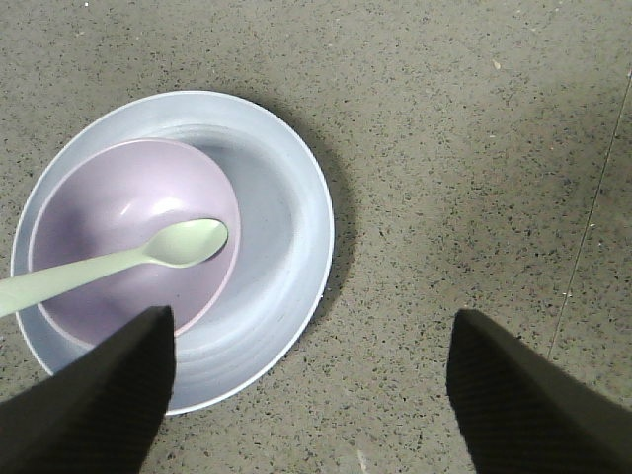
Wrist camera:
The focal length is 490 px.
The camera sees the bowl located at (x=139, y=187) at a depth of 348 mm.
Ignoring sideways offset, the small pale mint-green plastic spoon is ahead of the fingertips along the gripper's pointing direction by 202 mm.
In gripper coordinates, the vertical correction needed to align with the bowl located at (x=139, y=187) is 34 mm down.
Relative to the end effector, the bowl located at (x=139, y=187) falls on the left.
